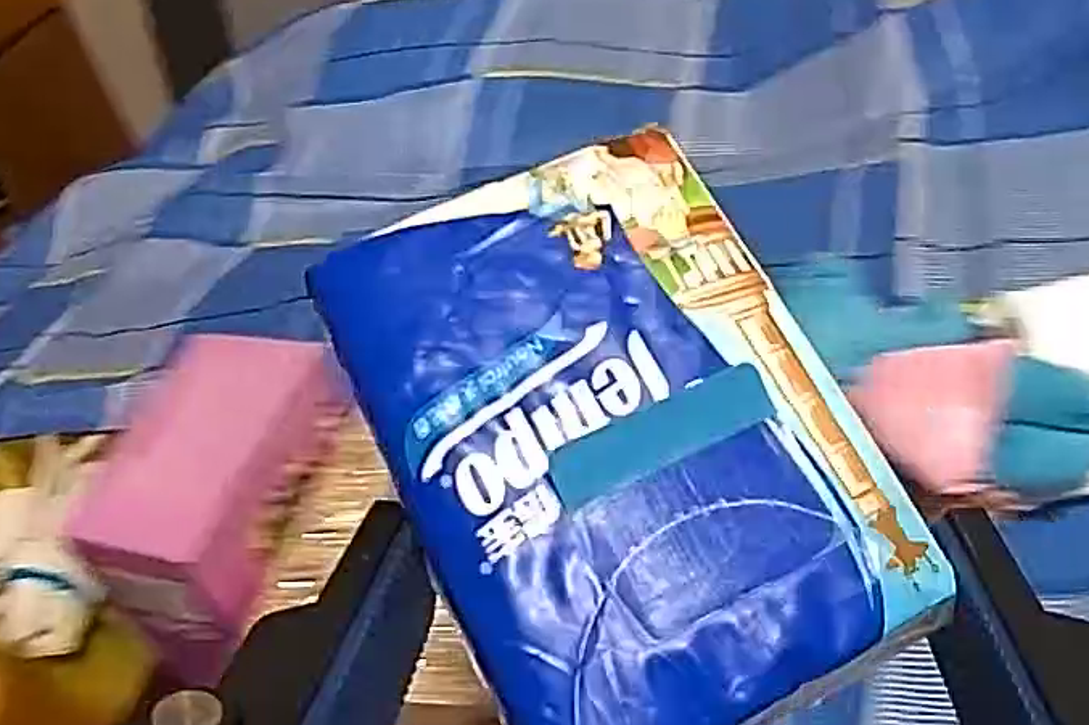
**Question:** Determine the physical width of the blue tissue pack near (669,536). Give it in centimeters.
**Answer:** roughly 4.9 cm

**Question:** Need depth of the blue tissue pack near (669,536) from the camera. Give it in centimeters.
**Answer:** roughly 10.0 cm

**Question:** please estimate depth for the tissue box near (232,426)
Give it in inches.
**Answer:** roughly 11.5 in

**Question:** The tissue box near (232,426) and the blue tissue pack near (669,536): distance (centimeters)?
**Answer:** roughly 24.1 cm

